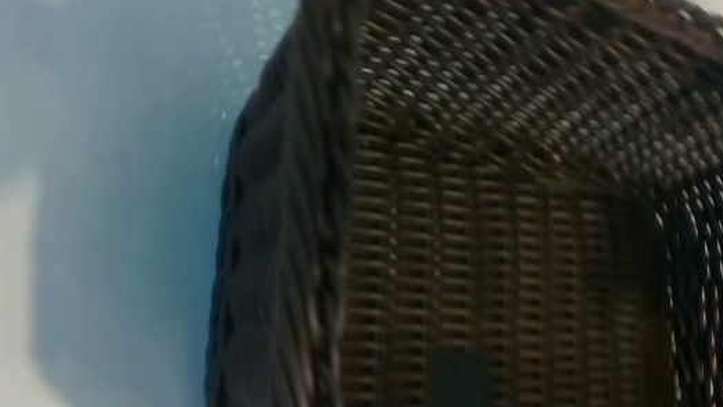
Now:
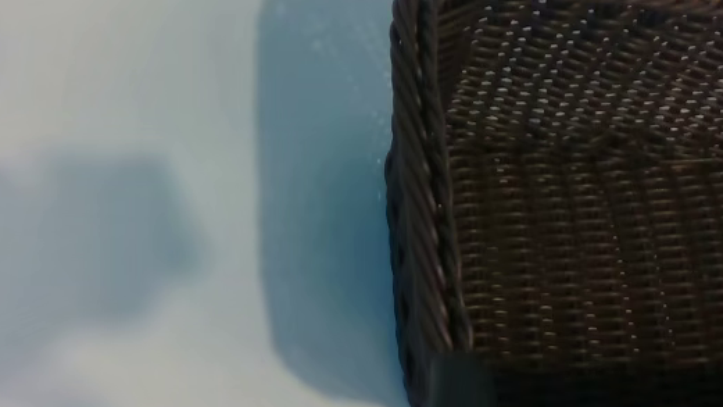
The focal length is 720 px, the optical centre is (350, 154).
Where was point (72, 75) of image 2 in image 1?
out of view
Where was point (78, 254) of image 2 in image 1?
out of view
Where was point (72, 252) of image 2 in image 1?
out of view
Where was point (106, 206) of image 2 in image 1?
out of view
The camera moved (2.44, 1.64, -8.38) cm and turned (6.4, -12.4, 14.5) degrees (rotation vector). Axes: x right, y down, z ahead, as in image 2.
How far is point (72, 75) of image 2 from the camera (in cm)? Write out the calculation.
Same point in image 1: out of view, so can't triangulate
Estimated depth ~ 23.6 cm
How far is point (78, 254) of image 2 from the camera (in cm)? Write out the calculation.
Same point in image 1: out of view, so can't triangulate
Estimated depth ~ 21.7 cm
